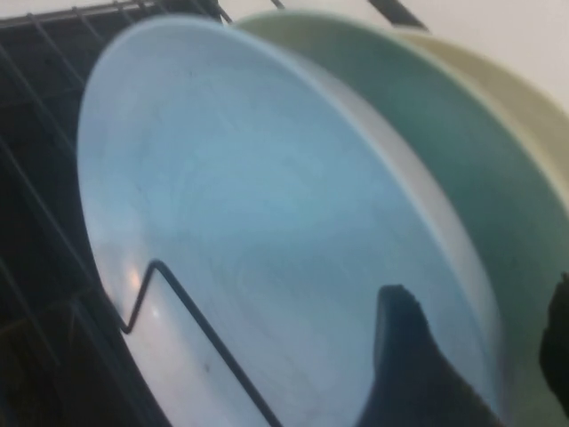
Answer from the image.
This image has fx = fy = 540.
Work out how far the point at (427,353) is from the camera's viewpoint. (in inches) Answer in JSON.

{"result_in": 3.3}

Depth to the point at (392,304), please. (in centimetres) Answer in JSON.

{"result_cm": 10.3}

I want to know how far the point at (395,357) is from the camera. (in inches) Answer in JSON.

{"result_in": 3.3}

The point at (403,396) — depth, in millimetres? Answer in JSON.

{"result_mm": 72}

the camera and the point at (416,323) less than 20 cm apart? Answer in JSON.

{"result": true}

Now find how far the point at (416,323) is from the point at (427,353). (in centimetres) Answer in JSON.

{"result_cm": 1.1}

